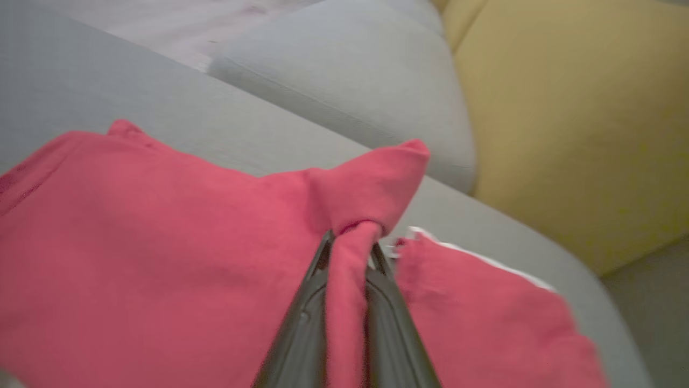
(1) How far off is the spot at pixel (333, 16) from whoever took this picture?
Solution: around 30 in
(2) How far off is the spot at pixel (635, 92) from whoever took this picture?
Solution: around 13 in
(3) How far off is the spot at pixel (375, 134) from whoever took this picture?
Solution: around 19 in
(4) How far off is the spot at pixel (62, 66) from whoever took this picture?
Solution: around 10 in
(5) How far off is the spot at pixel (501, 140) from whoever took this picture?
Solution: around 19 in
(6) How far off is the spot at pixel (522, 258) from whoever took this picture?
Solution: around 14 in
